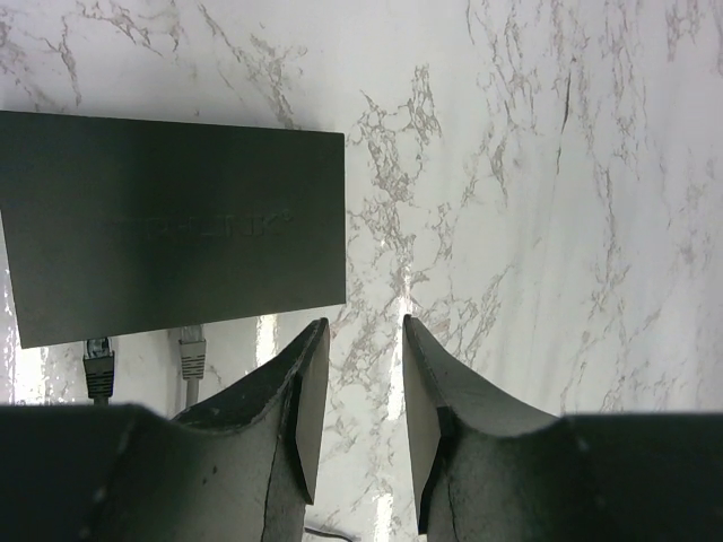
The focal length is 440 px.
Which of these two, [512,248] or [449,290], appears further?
[512,248]

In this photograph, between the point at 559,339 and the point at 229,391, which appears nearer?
the point at 229,391

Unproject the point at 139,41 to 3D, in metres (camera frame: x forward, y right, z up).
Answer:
(0.215, -0.112, 0.114)

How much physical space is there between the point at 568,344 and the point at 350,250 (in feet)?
0.860

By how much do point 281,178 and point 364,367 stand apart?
0.478ft

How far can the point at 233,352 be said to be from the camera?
10.32 inches

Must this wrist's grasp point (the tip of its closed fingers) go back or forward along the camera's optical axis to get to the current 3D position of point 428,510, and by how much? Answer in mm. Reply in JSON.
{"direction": "back", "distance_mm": 62}

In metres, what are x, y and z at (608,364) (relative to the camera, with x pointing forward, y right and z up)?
(0.470, 0.257, -0.097)

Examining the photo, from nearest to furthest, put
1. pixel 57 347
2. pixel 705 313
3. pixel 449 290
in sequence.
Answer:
pixel 57 347, pixel 449 290, pixel 705 313

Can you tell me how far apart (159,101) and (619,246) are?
42.9 centimetres

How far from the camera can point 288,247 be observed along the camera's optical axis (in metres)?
0.243

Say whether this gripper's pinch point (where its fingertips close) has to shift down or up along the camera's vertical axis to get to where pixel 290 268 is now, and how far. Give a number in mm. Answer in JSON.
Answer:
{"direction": "up", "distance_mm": 21}

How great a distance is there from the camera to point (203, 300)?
0.224 metres

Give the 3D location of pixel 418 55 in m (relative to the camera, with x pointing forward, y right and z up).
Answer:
(0.295, 0.034, 0.145)

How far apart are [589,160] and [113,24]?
376 millimetres

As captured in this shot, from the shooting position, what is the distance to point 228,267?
0.228 metres

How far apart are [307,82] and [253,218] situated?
0.092 m

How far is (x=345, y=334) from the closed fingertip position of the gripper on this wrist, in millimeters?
152

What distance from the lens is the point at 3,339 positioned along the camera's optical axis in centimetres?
20.5

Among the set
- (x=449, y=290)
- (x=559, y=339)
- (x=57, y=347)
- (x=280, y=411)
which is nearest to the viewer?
(x=280, y=411)

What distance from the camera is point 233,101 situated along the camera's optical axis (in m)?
0.241

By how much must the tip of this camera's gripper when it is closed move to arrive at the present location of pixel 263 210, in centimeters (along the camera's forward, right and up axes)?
(8.3, -5.3, 5.1)

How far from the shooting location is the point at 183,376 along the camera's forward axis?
0.237 metres

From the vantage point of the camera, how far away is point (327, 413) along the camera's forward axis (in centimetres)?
30.2

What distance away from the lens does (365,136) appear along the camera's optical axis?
284mm

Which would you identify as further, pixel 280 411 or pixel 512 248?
pixel 512 248

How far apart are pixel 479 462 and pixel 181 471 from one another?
0.102 feet
